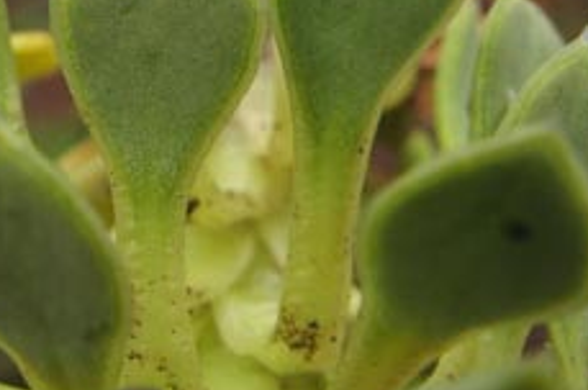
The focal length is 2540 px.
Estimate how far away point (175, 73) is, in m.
0.120
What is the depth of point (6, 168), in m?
0.104
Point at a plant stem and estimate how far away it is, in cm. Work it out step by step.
Position in the image: (322, 245)
Opposite edges: (309, 368), (335, 132)
Apparent size = sqrt((335 - 309)**2 + (368 - 132)**2) = 237 px
Actual size ~ 1.2 cm
Distance from the camera = focal length * actual size / apparent size = 2540 * 1.2 / 237 = 12.9 cm
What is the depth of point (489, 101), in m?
0.129
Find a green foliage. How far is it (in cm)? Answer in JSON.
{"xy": [16, 265], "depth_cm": 10.7}
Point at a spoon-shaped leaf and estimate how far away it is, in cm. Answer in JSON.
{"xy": [355, 42], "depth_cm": 12.4}
